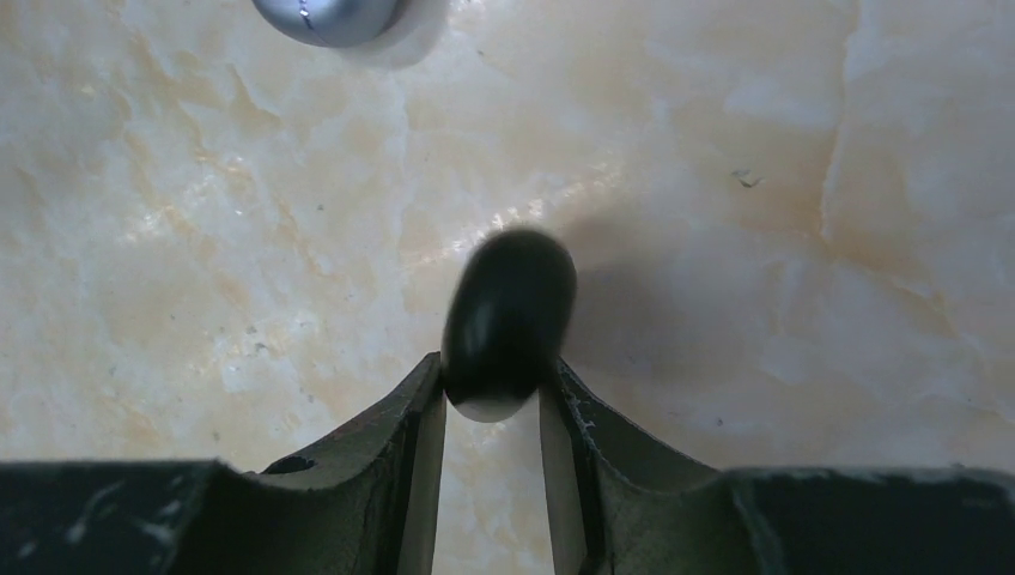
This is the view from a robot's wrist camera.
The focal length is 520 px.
width of the black earbud at pixel x=509, y=316?
[A] 11.0 cm [B] 3.0 cm [C] 4.6 cm [D] 7.1 cm
[B] 3.0 cm
How long is the black earbud at pixel x=509, y=316 in actual size?
[A] 5.1 cm [B] 0.6 cm [C] 2.5 cm [D] 1.2 cm
[A] 5.1 cm
